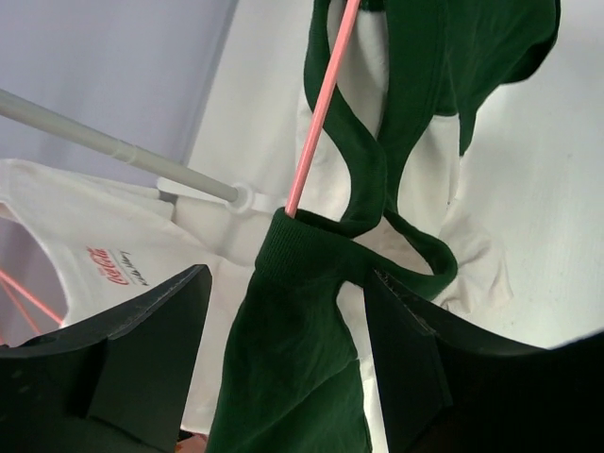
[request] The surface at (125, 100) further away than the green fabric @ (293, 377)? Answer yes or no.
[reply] yes
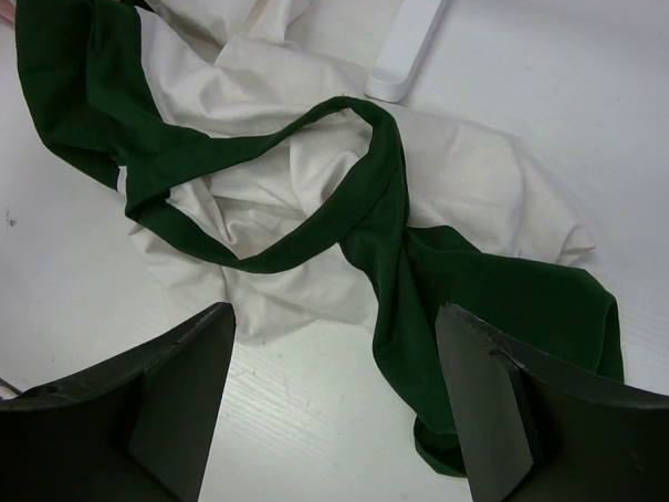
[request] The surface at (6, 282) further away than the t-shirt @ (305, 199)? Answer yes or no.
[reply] yes
